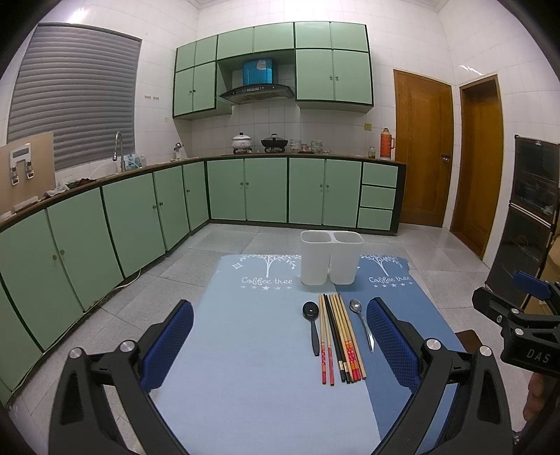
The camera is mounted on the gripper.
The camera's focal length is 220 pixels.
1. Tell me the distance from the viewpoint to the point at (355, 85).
Depth: 164.8 centimetres.
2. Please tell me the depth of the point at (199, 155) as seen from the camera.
About 273.1 centimetres.
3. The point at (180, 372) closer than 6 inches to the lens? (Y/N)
N
